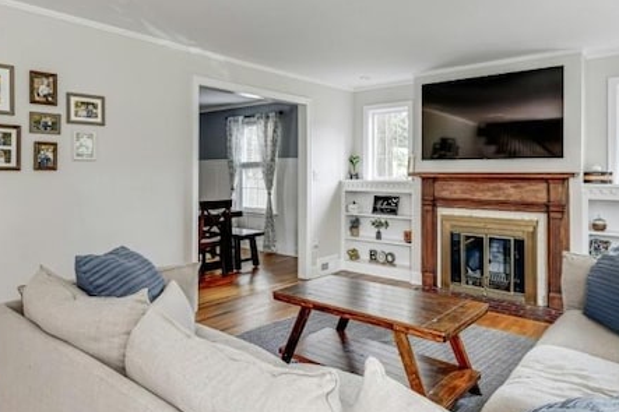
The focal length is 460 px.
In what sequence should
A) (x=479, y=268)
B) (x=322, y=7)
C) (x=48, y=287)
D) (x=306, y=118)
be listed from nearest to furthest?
1. (x=48, y=287)
2. (x=322, y=7)
3. (x=479, y=268)
4. (x=306, y=118)

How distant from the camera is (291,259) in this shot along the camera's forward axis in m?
7.02

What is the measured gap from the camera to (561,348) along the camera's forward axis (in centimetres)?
199

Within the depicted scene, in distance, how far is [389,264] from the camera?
5.72m

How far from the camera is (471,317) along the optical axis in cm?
250

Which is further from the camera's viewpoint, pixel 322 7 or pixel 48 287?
pixel 322 7

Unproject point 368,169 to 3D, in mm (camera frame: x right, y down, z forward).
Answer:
(790, -479, 6055)

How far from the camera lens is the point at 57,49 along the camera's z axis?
356 centimetres

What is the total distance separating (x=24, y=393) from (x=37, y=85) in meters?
2.35

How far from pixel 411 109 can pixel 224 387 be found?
4.91 metres

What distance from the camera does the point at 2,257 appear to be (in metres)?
3.34

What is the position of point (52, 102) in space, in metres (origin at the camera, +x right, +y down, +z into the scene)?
(-1.80, -0.73, 3.53)

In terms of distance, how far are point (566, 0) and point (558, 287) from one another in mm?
2530

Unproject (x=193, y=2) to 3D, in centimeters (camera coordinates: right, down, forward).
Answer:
(-75, -136, 318)

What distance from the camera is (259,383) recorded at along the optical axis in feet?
3.50

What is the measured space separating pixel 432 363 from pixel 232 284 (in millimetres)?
3207

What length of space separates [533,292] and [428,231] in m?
1.28

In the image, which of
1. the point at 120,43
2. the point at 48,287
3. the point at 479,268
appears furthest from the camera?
the point at 479,268

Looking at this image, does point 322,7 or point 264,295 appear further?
point 264,295

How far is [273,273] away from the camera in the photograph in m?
6.01

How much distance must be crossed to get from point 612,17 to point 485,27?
0.91 metres

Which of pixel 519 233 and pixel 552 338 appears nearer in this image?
pixel 552 338

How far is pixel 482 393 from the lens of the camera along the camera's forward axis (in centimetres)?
259
